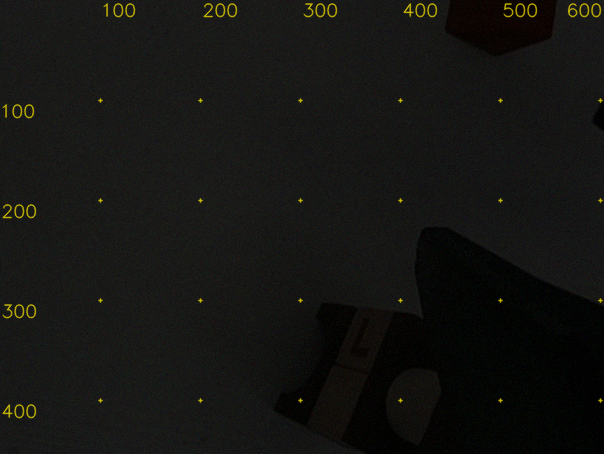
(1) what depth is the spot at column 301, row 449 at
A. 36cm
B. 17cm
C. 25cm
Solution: A
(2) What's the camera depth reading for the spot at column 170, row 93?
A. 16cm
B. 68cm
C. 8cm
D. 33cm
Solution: D
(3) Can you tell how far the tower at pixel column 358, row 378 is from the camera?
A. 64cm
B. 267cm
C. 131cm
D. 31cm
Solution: D
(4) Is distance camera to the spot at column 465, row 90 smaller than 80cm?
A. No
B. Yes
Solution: B
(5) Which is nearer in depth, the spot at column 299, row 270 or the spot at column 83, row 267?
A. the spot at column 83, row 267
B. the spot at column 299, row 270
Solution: A
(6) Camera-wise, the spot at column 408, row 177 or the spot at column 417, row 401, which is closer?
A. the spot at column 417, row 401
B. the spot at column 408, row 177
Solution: A
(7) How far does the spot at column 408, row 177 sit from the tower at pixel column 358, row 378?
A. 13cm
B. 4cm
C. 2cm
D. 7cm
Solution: A
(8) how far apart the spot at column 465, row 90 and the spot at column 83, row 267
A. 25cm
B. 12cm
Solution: A
